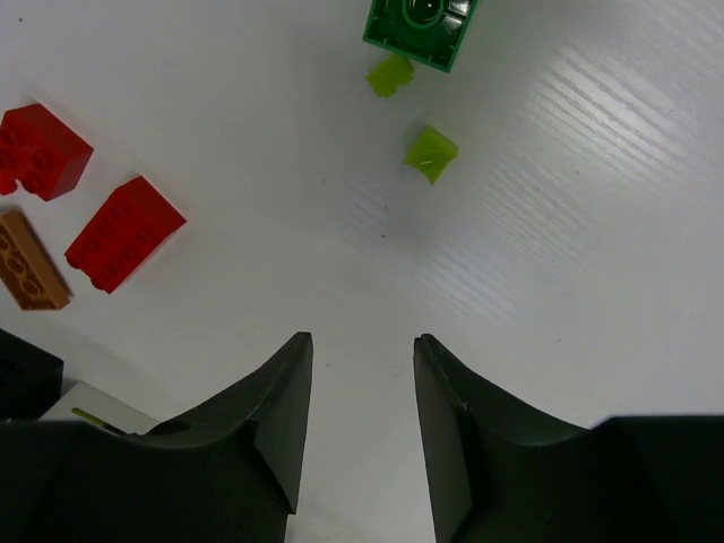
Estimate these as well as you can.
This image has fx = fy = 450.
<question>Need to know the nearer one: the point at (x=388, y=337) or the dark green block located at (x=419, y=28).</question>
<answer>It's the dark green block located at (x=419, y=28).</answer>
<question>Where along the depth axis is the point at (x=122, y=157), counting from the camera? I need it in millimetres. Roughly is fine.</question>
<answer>219 millimeters from the camera.</answer>
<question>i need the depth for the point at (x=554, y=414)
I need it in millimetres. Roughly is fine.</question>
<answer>It's about 246 millimeters away.</answer>
